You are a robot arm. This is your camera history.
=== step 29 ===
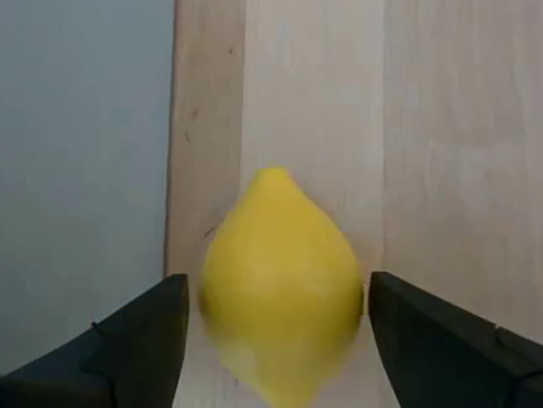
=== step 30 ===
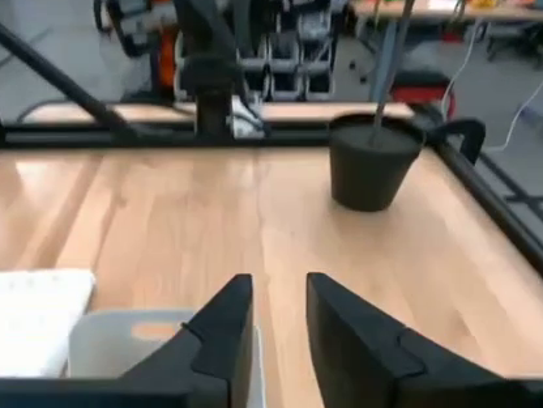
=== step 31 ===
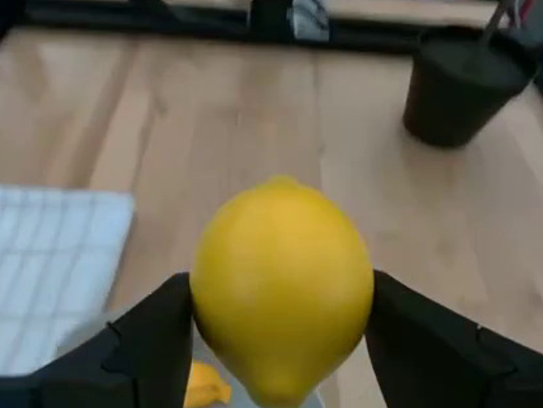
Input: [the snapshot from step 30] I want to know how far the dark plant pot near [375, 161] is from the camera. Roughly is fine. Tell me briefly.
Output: Its depth is about 496 mm.
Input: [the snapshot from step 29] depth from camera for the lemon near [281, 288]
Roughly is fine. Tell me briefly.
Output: 96 mm or so.
